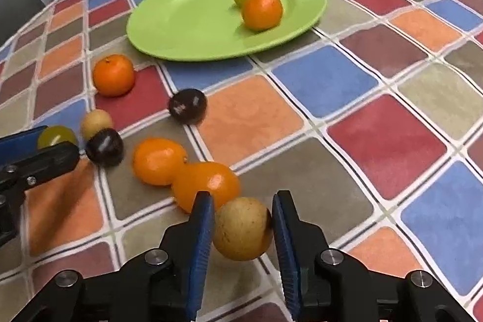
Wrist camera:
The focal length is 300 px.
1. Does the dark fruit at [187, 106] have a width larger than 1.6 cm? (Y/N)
Y
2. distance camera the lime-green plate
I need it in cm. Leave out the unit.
32.3
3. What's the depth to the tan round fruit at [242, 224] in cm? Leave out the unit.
11.6
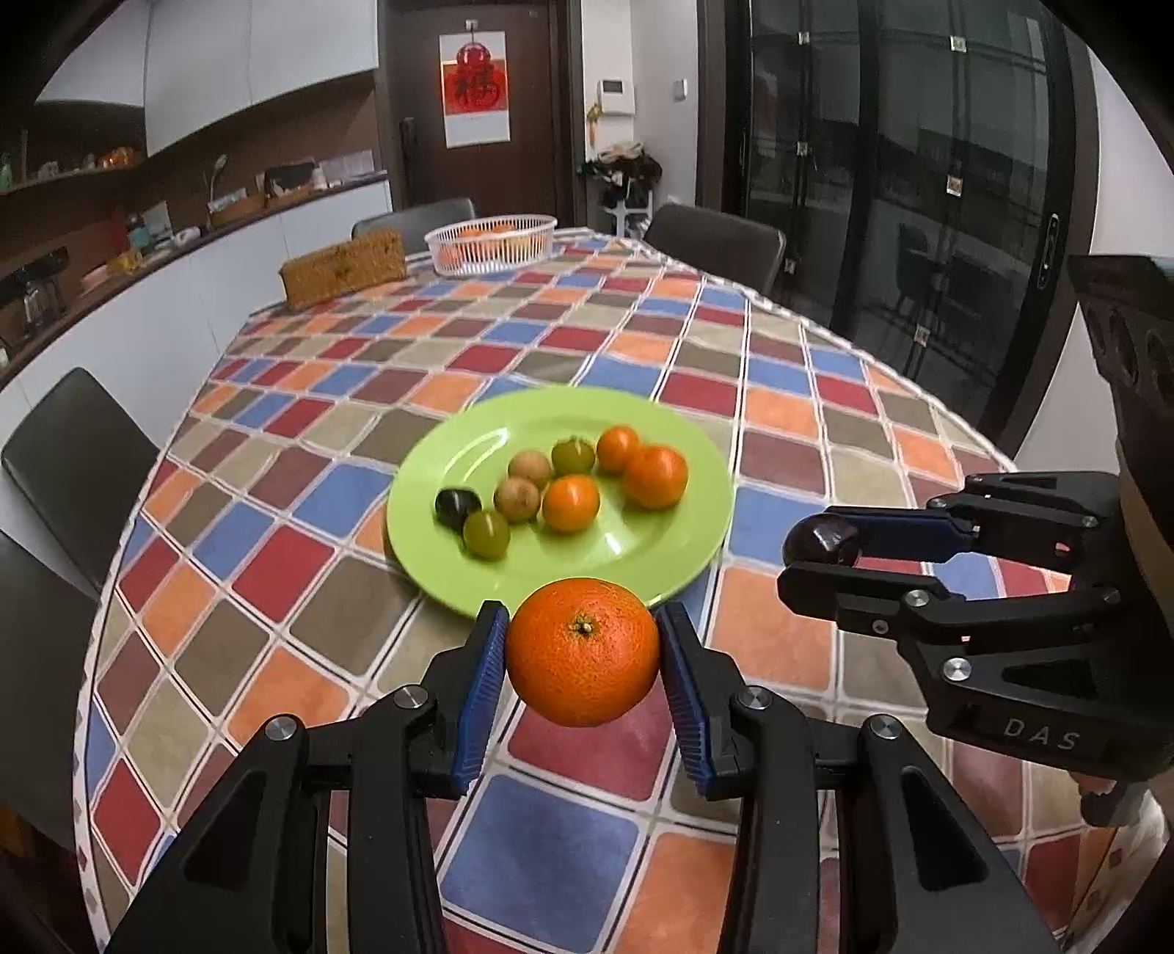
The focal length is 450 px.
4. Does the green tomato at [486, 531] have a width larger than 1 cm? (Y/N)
Y
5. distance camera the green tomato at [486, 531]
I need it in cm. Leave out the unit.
24.4
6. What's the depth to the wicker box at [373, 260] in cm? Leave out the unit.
71.9
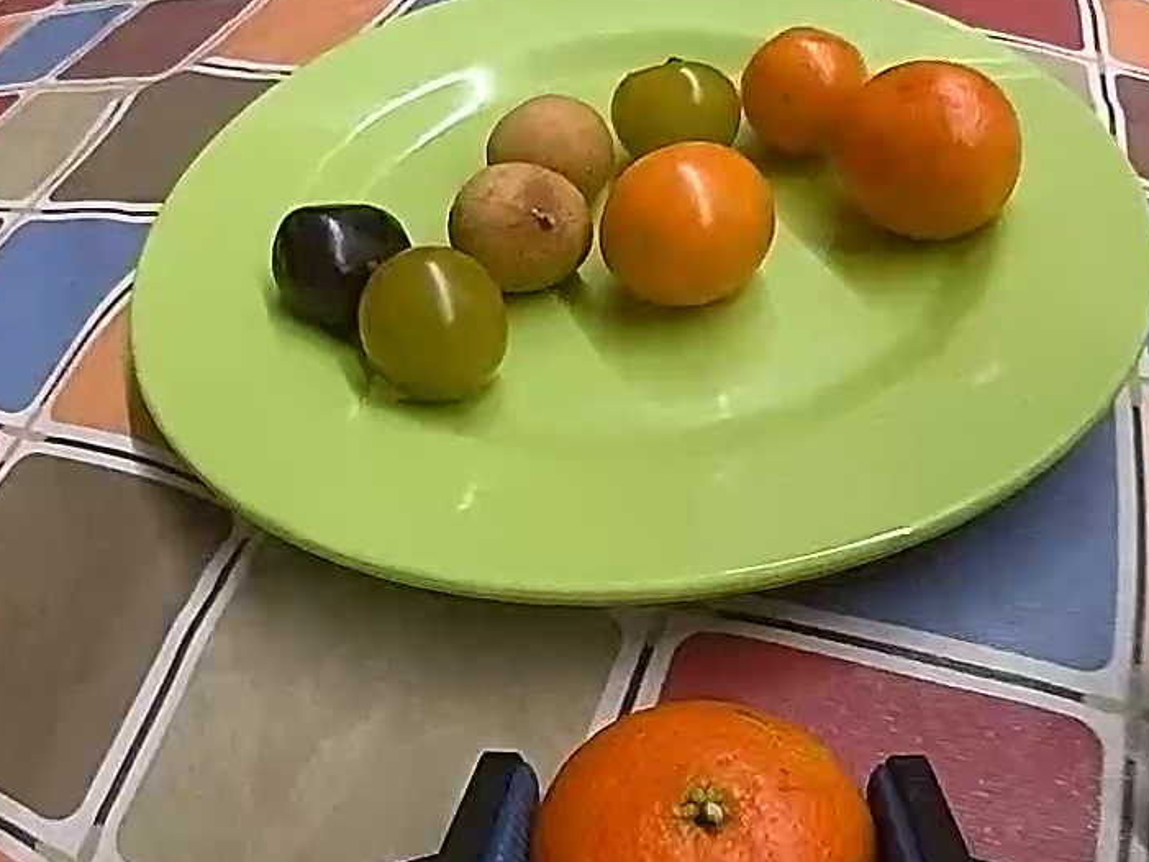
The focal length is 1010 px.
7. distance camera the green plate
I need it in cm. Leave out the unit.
16.7
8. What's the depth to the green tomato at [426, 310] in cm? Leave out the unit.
16.6
